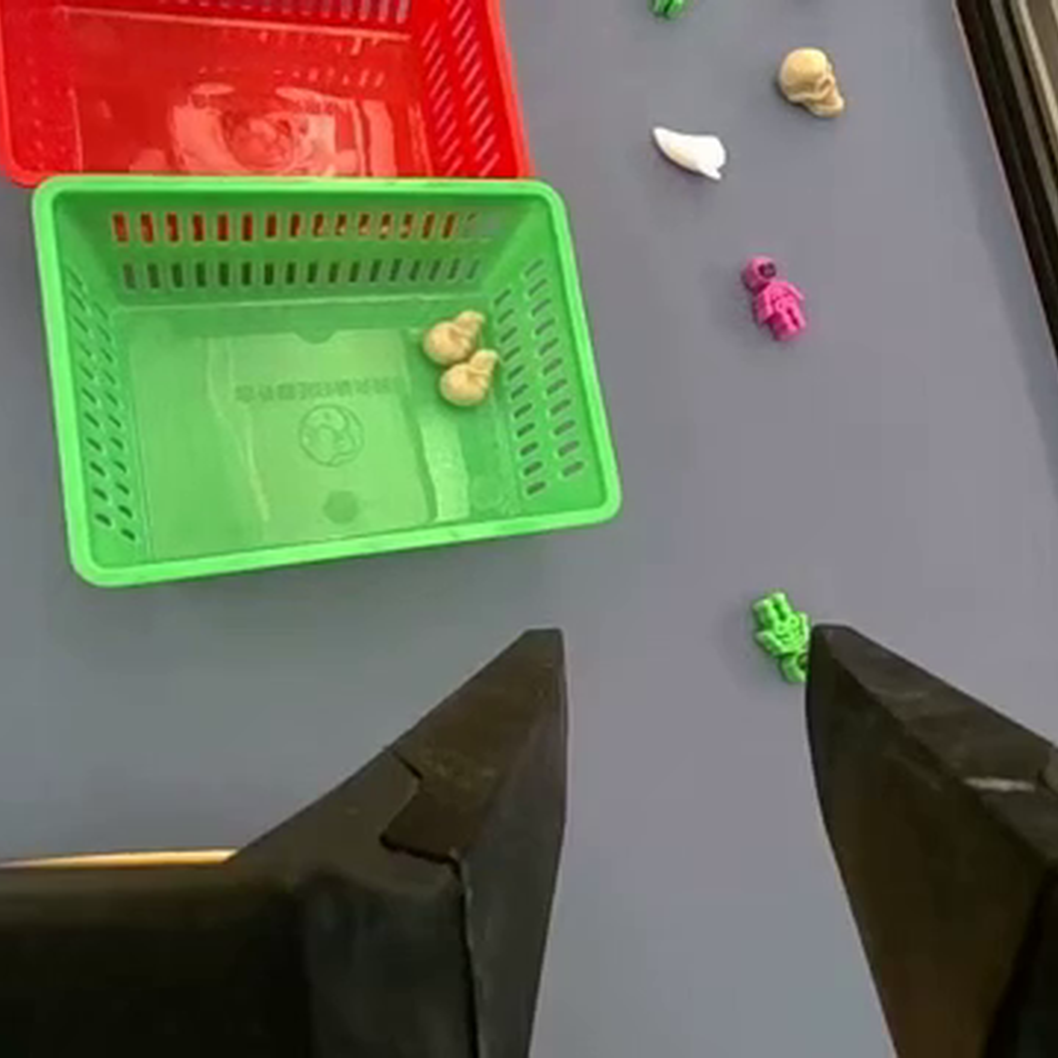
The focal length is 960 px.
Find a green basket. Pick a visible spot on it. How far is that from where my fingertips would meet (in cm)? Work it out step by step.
Where the fingertips would meet: pixel (686, 692), depth ≈ 10.9 cm
Green basket: pixel (321, 374), depth ≈ 32.7 cm
Ahead = object depth − fingertip depth = 32.7 − 10.9 = 21.8 cm
Right of the fingertips ≈ -10.4 cm
Down from the fingertips ≈ -7.1 cm
Total distance = √(ahead² + right² + down²) = √(21.8² + (-10.4)² + (-7.1)²) = 25.2 cm
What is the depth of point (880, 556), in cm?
39.6
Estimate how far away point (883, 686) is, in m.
0.09
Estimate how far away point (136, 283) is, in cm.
29.9
